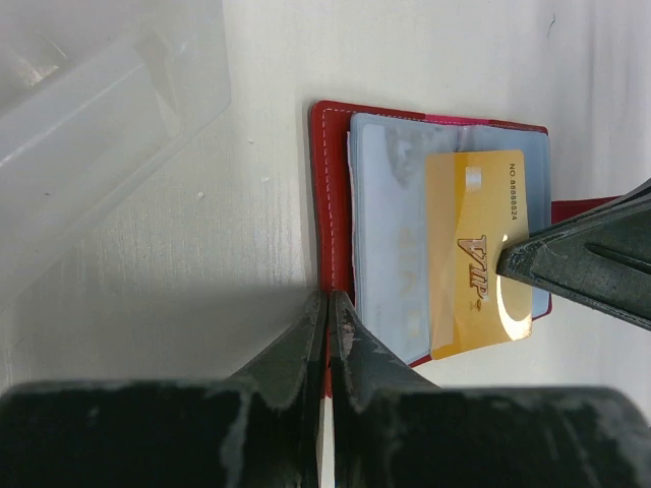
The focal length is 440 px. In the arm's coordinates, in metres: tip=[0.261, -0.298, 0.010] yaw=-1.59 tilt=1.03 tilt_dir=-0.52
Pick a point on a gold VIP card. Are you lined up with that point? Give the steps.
Gold VIP card: pixel (480, 304)
Going straight down, the gripper lands at: (322, 299)
Error right in the picture ≈ 0.076 m
Error up in the picture ≈ -0.009 m
Picture right, in the arm's axes = (cos(yaw), sin(yaw)) = (cos(-1.59), sin(-1.59)) = (-0.019, -1.000)
Picture up, in the arm's axes = (-sin(yaw), cos(yaw)) = (1.000, -0.019)
Move = error right × picture right + error up × picture up = 0.076 × (-0.019, -1.000) + (-0.009) × (1.000, -0.019) = (-0.010, -0.076) m
Goal = tip + move = (0.261, -0.298) + (-0.010, -0.076) = (0.251, -0.374) m
Distance to move = √((-0.010)² + (-0.076)²) = 0.077 m
Lined up (within 0.02 m)? 0.077 ≥ 0.02, so no
